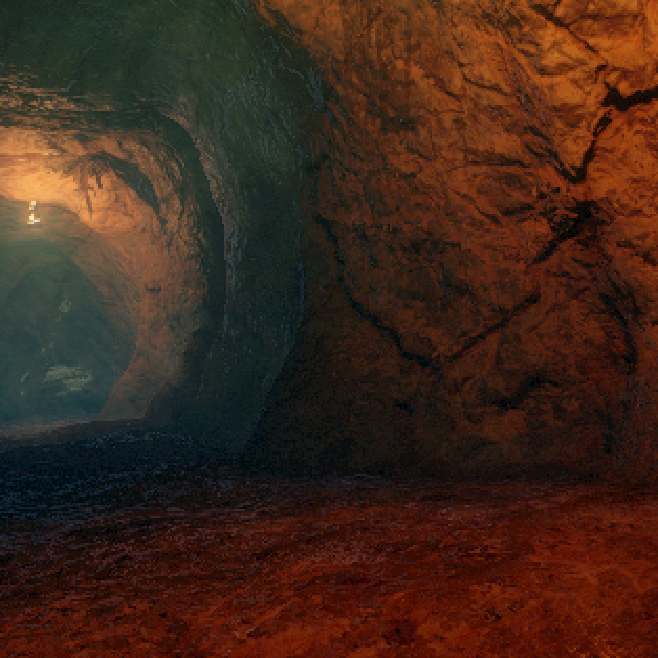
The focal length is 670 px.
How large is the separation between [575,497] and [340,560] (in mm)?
1407

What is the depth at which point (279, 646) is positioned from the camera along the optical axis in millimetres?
2179

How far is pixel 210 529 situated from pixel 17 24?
6418mm

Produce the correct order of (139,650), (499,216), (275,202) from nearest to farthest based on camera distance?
1. (139,650)
2. (499,216)
3. (275,202)

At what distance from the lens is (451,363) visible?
5239 mm

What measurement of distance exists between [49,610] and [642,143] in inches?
154

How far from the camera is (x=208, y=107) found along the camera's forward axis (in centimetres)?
870

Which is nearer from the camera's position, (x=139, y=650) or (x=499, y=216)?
(x=139, y=650)

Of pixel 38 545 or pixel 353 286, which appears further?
pixel 353 286

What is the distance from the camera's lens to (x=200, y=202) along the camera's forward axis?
10.3 m

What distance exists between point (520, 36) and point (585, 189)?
104 cm

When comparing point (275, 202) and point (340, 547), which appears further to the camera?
point (275, 202)

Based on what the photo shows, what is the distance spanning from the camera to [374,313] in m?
5.99

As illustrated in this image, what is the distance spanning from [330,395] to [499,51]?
9.80ft

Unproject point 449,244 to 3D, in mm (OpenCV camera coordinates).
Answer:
(1001, -701, 5505)

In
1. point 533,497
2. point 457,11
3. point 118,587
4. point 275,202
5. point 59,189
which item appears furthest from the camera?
point 59,189

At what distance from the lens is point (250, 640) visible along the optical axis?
89.3 inches

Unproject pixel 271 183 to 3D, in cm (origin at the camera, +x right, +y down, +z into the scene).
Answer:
(-71, -182, 840)

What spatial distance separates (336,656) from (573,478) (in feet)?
8.72

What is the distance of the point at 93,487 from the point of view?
224 inches

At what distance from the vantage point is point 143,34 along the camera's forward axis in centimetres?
795

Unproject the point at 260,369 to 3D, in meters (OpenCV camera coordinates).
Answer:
(-0.85, 0.52, 8.54)

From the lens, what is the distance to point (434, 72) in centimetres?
517
